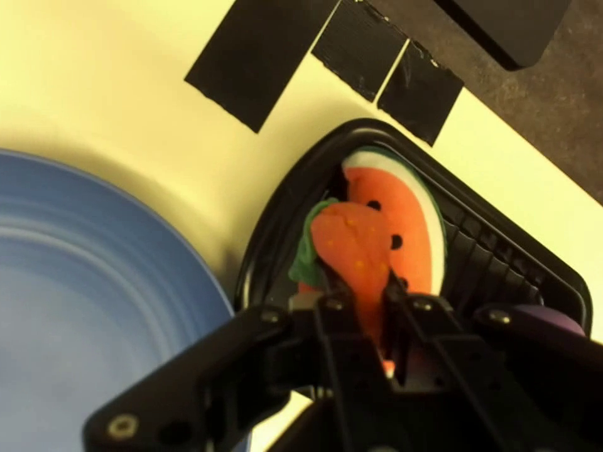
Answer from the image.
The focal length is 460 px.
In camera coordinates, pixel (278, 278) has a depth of 23.8 cm.
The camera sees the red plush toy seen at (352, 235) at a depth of 17.0 cm.
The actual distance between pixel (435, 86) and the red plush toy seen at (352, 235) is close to 17.6 cm.
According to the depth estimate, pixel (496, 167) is 32.7 cm from the camera.
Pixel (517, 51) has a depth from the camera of 38.7 cm.
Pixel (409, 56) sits 29.5 cm from the camera.
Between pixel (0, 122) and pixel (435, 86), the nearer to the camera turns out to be pixel (0, 122).
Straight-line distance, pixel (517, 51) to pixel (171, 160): 30.2 cm.
